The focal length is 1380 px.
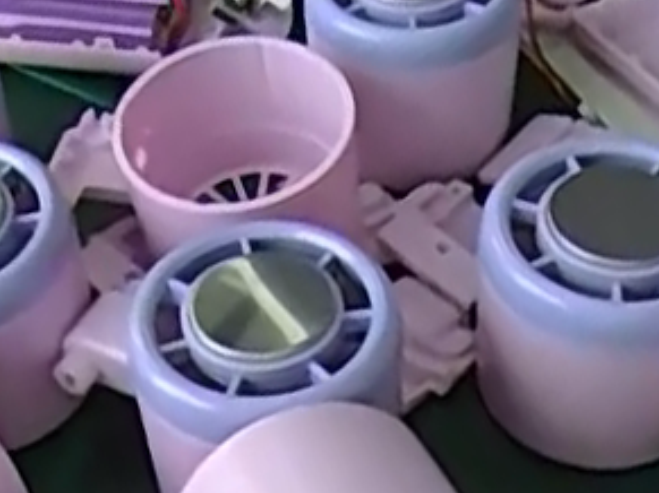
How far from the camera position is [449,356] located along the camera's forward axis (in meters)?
0.328

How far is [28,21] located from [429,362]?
0.554 feet

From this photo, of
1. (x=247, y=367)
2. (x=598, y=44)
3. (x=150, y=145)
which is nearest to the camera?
(x=247, y=367)

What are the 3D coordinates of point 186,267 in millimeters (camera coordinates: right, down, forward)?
(-30, 5, 288)

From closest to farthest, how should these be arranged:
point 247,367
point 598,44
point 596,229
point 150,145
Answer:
point 247,367 < point 596,229 < point 150,145 < point 598,44

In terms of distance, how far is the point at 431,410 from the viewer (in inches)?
12.86

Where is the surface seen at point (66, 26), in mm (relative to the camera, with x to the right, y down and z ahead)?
(-77, -65, 401)

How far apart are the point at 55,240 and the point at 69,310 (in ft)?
0.053

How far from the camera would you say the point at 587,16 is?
1.330 feet

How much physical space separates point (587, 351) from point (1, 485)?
12.2 centimetres

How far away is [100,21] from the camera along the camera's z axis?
1.317ft

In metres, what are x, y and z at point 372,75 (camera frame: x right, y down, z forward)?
(0.011, -0.042, 0.338)

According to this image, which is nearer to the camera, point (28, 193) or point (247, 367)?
point (247, 367)

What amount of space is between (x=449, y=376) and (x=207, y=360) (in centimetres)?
7.9

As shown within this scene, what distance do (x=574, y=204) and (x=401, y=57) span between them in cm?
6.7

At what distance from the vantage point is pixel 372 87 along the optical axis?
0.340 metres

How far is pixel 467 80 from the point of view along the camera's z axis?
35.4 centimetres

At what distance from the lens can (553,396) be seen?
30.0 cm

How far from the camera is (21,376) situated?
0.303 metres

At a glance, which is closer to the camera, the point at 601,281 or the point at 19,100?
the point at 601,281

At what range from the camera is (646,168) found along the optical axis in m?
0.305

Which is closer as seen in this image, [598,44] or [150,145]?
[150,145]

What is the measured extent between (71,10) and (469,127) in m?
0.126
